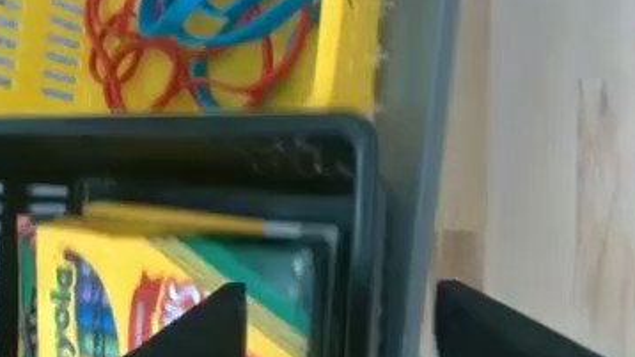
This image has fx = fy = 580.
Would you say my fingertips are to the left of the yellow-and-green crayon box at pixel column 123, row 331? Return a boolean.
false

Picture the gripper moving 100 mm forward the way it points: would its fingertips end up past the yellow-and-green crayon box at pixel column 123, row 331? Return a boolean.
true

